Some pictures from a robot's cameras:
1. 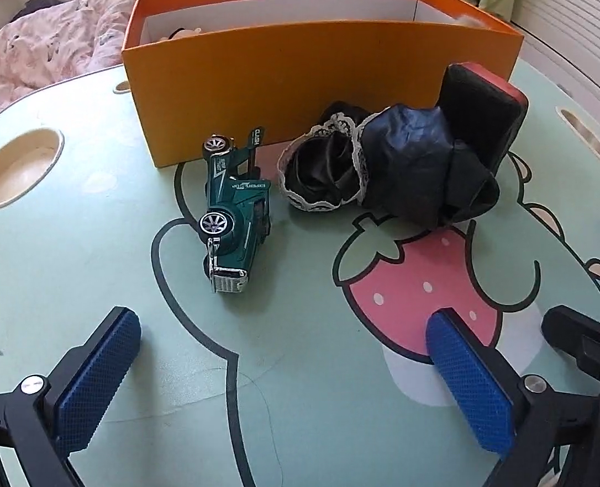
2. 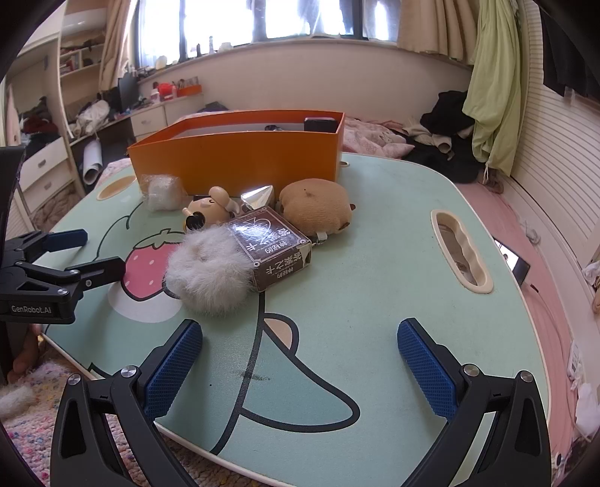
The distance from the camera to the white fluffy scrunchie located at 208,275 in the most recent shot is 4.3 inches.
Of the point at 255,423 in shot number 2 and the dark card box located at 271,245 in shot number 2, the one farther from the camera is the dark card box located at 271,245 in shot number 2.
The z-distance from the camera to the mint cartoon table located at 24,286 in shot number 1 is 4.4 inches.
